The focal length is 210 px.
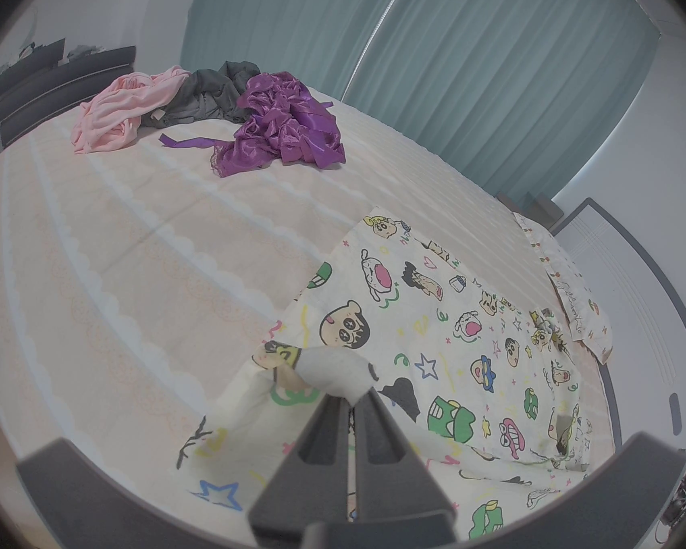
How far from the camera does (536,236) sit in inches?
28.30

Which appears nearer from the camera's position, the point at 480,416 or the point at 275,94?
the point at 480,416

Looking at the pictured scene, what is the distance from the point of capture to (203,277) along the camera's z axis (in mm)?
145

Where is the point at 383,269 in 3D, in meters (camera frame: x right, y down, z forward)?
(0.044, -0.005, 0.221)

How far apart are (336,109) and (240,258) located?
0.872m

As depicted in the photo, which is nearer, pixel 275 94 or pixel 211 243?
pixel 211 243

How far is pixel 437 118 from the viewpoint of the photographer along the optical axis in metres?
1.033

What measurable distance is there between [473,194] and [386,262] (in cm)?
79.3

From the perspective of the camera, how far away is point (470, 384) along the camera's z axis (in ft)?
0.577

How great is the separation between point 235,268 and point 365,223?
0.164 meters

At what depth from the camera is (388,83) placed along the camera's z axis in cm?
96.3

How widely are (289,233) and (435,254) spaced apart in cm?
20.1

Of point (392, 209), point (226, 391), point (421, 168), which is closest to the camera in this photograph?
point (226, 391)

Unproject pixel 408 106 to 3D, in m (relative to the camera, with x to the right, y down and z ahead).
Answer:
(0.397, -1.036, 1.034)

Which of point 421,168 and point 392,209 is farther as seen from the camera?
point 421,168

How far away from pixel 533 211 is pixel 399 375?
5.732 ft

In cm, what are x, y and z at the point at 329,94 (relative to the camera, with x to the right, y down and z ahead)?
(-9.3, -113.3, 106.0)

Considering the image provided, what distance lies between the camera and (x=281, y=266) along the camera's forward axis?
0.179 m

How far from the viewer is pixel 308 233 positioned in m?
0.217

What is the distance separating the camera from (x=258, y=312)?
146 millimetres

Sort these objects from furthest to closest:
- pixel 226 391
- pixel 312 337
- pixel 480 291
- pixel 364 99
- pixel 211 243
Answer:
pixel 364 99 > pixel 480 291 > pixel 211 243 > pixel 312 337 > pixel 226 391

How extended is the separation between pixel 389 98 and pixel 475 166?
0.718 meters

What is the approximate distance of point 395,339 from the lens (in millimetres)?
174
